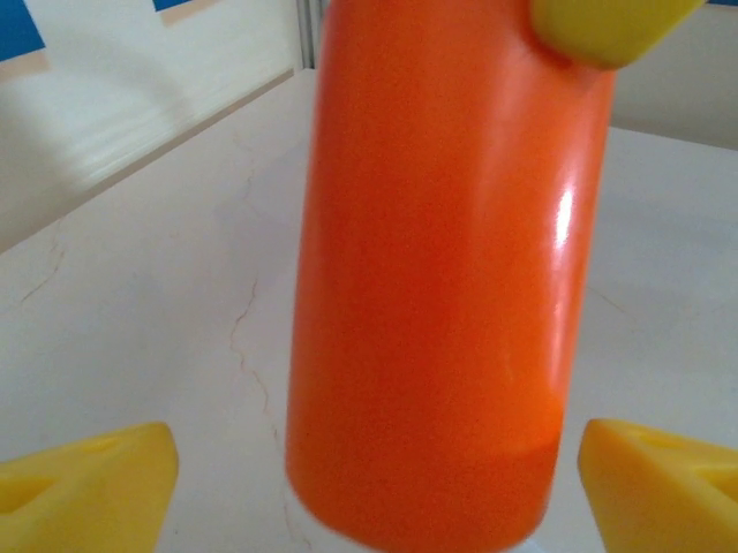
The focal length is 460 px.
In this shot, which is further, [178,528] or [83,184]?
[83,184]

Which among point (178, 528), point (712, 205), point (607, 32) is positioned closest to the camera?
point (607, 32)

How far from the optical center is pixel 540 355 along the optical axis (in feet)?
0.238

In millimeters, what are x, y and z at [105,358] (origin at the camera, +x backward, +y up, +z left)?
(-305, -56, 179)

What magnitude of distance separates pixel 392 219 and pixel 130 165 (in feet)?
1.672

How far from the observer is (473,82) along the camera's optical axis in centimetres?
6.2

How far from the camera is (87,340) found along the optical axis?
1.034ft

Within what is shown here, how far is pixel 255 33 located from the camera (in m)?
0.604

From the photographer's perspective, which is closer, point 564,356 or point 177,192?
point 564,356

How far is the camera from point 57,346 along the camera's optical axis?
312mm

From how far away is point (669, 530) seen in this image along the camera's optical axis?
0.217ft

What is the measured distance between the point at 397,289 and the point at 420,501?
0.035 metres

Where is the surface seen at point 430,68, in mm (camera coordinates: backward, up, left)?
(-63, 29, -8)

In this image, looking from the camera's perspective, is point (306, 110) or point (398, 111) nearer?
point (398, 111)

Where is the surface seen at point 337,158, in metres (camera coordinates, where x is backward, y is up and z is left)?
(-0.072, 0.019, 0.005)

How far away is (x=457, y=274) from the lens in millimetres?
67

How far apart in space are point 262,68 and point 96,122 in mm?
268

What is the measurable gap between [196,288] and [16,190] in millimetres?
201

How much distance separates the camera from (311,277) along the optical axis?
3.11 inches

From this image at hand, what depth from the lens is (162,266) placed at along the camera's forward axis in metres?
0.370

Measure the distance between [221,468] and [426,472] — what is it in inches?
8.44

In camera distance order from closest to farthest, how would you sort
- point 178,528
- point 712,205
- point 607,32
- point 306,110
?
1. point 607,32
2. point 178,528
3. point 712,205
4. point 306,110

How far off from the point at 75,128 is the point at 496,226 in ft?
1.592
